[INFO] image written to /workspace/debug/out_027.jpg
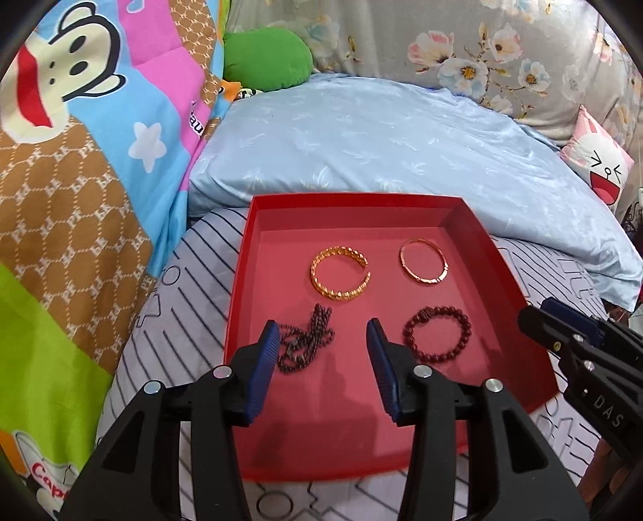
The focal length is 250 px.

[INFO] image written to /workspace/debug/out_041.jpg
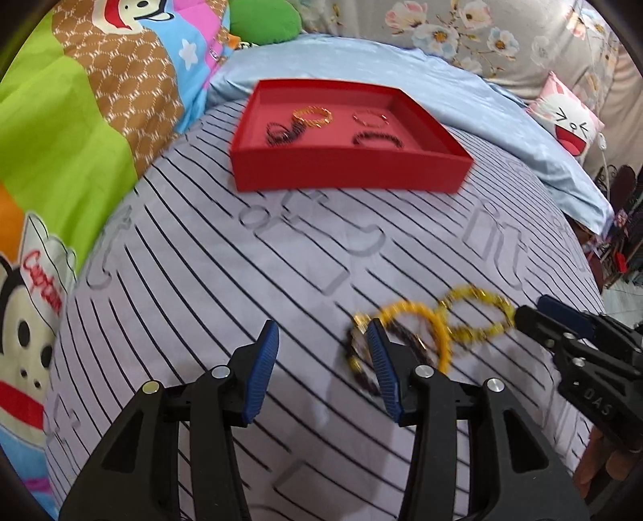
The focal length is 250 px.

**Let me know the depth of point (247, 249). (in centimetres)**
18.5

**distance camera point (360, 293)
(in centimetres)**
17.3

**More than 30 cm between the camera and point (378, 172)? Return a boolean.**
False

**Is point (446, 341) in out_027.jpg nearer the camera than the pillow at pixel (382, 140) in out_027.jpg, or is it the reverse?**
point (446, 341) in out_027.jpg

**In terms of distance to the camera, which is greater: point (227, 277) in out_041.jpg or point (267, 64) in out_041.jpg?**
point (267, 64) in out_041.jpg

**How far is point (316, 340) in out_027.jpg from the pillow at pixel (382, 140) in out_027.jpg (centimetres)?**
34.1

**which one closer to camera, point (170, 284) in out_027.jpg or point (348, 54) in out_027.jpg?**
point (170, 284) in out_027.jpg

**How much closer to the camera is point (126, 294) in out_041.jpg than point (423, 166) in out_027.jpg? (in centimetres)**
17.5

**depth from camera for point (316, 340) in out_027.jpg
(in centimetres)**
18.8

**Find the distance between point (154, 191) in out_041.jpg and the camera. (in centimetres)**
21.4

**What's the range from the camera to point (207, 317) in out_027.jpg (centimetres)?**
20.2

